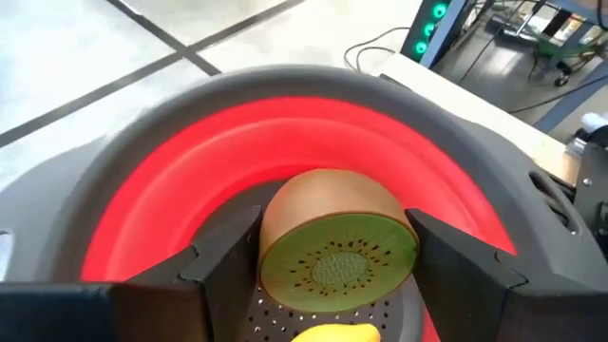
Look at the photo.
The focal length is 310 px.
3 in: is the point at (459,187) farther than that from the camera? yes
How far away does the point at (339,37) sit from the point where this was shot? 83.6 in
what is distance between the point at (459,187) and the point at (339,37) 85.9 in
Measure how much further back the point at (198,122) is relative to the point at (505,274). 3.6 in
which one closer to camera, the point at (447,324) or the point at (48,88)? the point at (447,324)
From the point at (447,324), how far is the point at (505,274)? 1.0 in
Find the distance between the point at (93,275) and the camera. 4.3 in
